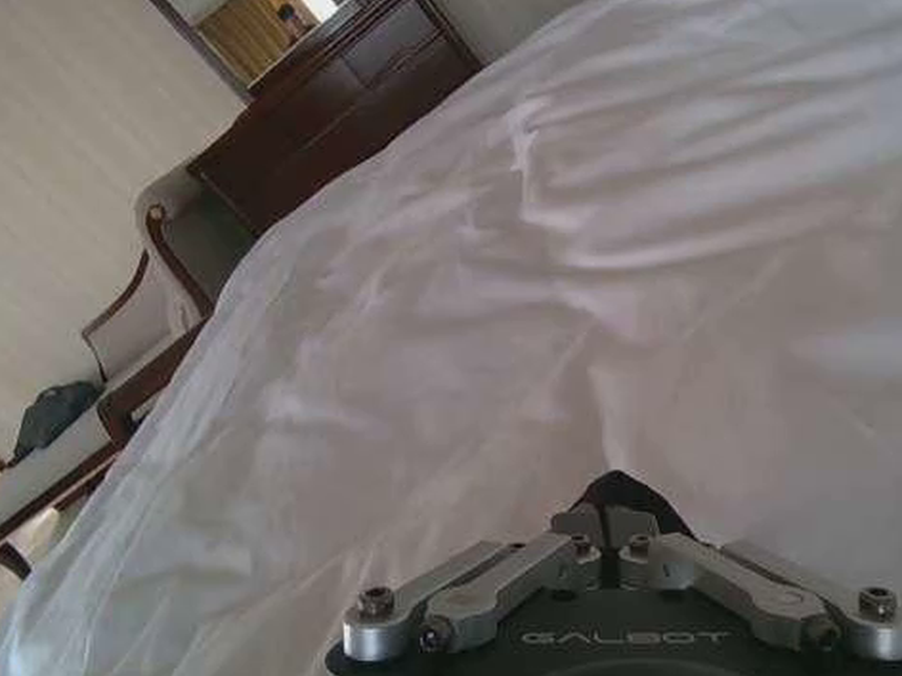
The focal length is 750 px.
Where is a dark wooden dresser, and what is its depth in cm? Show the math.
Pixel: (394, 60)
Opposite edges: (224, 198), (446, 19)
Size in pixels = √((446 - 224)² + (198 - 19)²) = 285 px
Real size ≈ 113.1 cm
Distance = focal length · real size / size in pixels = 750 · 113.1 / 285 = 297.6 cm
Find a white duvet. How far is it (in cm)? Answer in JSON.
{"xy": [803, 237], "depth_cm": 35.0}
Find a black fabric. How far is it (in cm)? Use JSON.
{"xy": [60, 405], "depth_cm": 329.9}
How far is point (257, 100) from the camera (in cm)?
287.1
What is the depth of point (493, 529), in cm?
34.4
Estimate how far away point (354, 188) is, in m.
1.292
